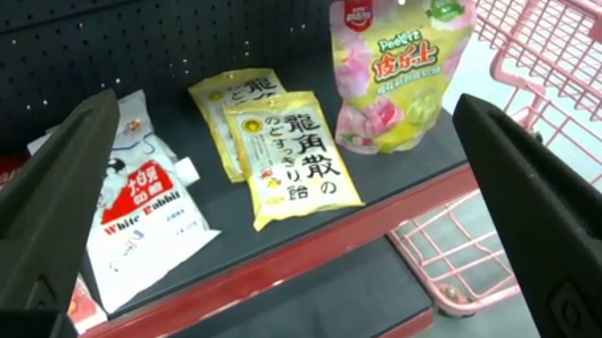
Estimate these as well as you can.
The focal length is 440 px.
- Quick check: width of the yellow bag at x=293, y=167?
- 12.2 cm
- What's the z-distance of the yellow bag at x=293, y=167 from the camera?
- 52.8 cm
